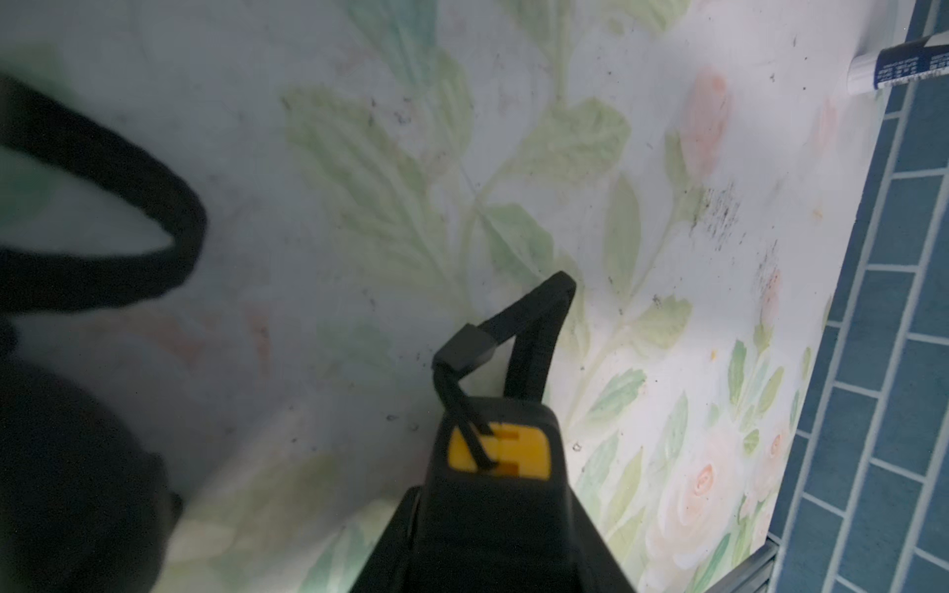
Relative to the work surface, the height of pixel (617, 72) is 0.000 meters.
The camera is 0.092 meters above the work surface.
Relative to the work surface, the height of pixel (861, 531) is 0.058 meters.
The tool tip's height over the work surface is 0.023 meters.
